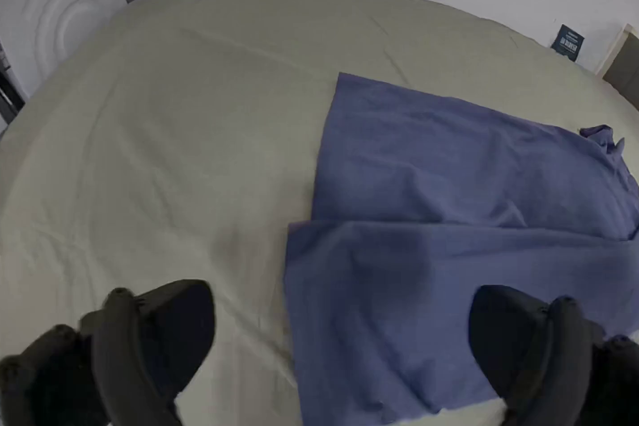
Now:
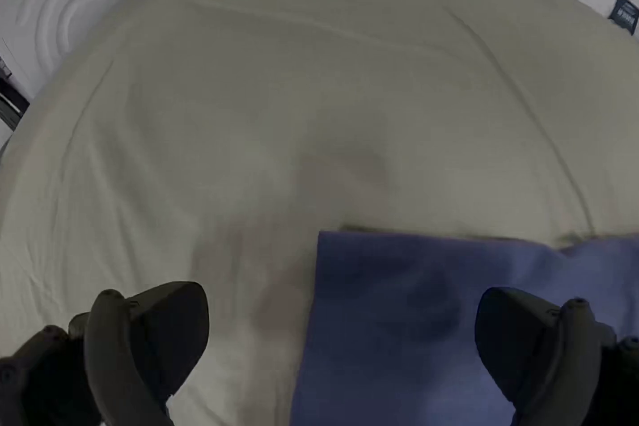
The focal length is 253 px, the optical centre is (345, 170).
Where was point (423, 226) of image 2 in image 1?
[352, 191]
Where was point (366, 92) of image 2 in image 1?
[324, 123]
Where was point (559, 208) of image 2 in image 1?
[438, 186]
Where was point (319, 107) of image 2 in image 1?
[298, 131]
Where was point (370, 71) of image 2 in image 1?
[327, 110]
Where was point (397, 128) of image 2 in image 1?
[341, 143]
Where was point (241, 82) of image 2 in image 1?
[249, 113]
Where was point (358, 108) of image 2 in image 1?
[320, 132]
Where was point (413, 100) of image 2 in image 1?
[351, 128]
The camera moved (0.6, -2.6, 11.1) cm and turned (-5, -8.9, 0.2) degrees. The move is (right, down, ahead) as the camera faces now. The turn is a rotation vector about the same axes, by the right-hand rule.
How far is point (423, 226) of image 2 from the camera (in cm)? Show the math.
Match in image 1: (352, 191)
Lens distortion: small
Corrected for the turn = (352, 191) rotated by (5, 8.9, -0.2) degrees = (392, 169)
Shift in y = 169 − 226 = -57 px
Pixels from centre = 169 − 170 = -1 px
Depth = (focal length × move down − pixels from centre × move ahead) / shift = (253 × (-2.6) − (-1) × 11.1) / (-57) = (-657.8 − (-11.1)) / (-57) = -646.7 / (-57) = 11.3 cm
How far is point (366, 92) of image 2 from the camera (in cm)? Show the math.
Match in image 1: (324, 123)
Lens distortion: small
Corrected for the turn = (324, 123) rotated by (5, 8.9, -0.2) degrees = (363, 100)
Shift in y = 100 − 92 = 8 px, too small to triangulate
Depth ≈ 14.6 cm
